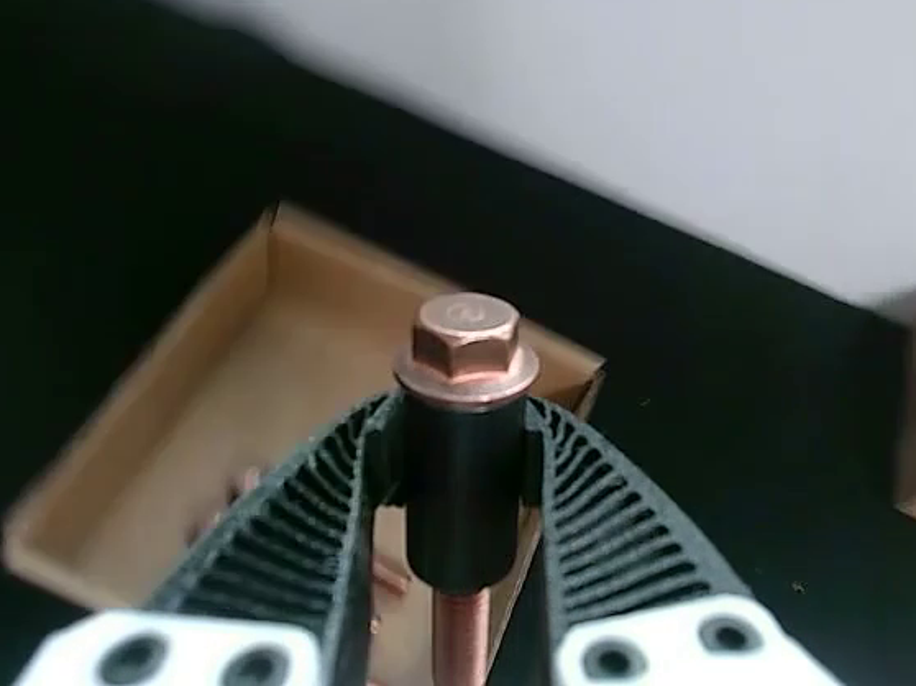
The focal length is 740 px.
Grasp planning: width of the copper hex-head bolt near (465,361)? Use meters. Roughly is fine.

Close to 0.02 m.

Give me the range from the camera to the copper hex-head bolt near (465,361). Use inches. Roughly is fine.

It's about 4 in away.

